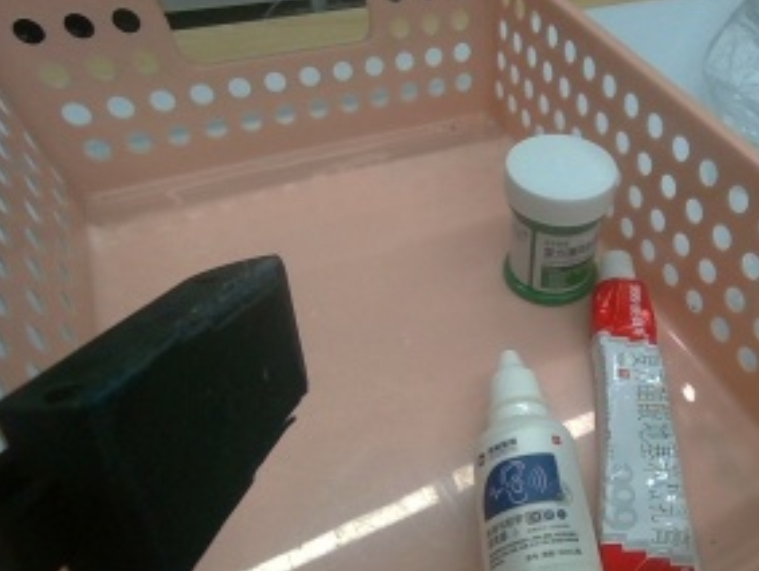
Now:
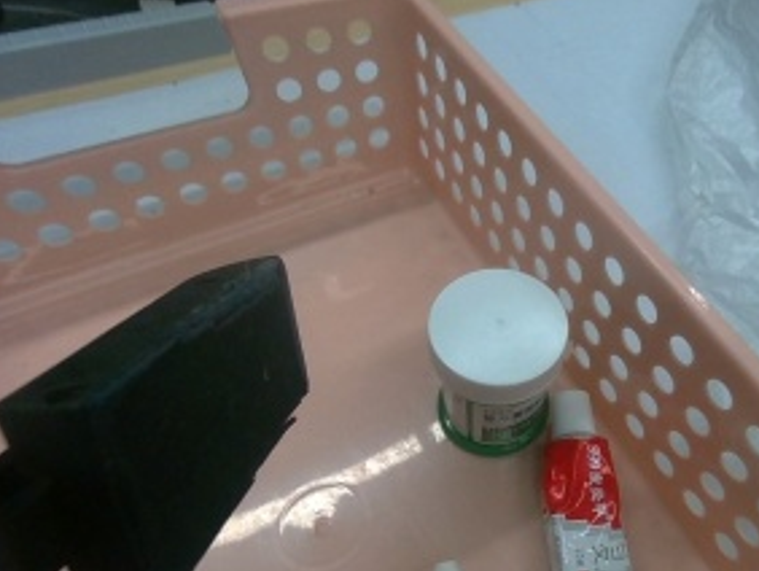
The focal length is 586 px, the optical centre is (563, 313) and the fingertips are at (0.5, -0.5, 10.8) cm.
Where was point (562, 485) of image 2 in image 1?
[607, 311]
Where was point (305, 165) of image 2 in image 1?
[404, 97]
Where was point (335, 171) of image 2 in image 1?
[425, 106]
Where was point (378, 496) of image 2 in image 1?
[452, 327]
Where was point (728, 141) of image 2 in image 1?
[757, 102]
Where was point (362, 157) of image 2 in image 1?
[448, 97]
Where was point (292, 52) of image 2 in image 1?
out of view
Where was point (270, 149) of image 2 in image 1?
[379, 79]
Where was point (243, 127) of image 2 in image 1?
[362, 56]
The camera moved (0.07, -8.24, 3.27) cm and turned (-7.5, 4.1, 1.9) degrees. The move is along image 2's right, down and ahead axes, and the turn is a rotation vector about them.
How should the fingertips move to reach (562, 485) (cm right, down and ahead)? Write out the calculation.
In image 1: (607, 311)
Lens distortion: small
Corrected for the turn = (607, 311) rotated by (7.5, -4.1, -1.9) degrees = (564, 233)
Shift in y = 233 − 485 = -252 px
Pixels from centre = 233 − 313 = -80 px
Depth = (focal length × move down − pixels from centre × move ahead) ÷ shift = (586 × (-8.24) − (-80) × 3.27) ÷ (-252) = (-4828.64 − (-261.6)) ÷ (-252) = -4567.04 ÷ (-252) = 18.1 cm
Right of the camera = (x − centre x) × depth ÷ focal length = (562 − 563) × 18.1 ÷ 586 = 0.0 cm
Down from the camera = (y − centre y) × depth ÷ focal length = (485 − 313) × 18.1 ÷ 586 = 5.3 cm
From the fingertips = (right, down, depth) − fingertips = (0.0, 5.3, 18.1) − (0.5, -0.5, 10.8) = (-0.5, 5.8, 7.3) cm
Would the fingertips close on that exact spot? no
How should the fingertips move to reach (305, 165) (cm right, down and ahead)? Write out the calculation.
In image 1: (404, 97)
Lens distortion: small
Corrected for the turn = (404, 97) rotated by (7.5, -4.1, -1.9) degrees = (338, 5)
Shift in y = 5 − 165 = -160 px
Pixels from centre = 5 − 313 = -308 px
Depth = (focal length × move down − pixels from centre × move ahead) ÷ shift = (586 × (-8.24) − (-308) × 3.27) ÷ (-160) = (-4828.64 − (-1007.16)) ÷ (-160) = -3821.48 ÷ (-160) = 23.9 cm
Right of the camera = (x − centre x) × depth ÷ focal length = (305 − 563) × 23.9 ÷ 586 = -10.5 cm
Down from the camera = (y − centre y) × depth ÷ focal length = (165 − 313) × 23.9 ÷ 586 = -6.0 cm
From the fingertips = (right, down, depth) − fingertips = (-10.5, -6.0, 23.9) − (0.5, -0.5, 10.8) = (-11.0, -5.5, 13.1) cm
Would the fingertips close on that exact spot? no
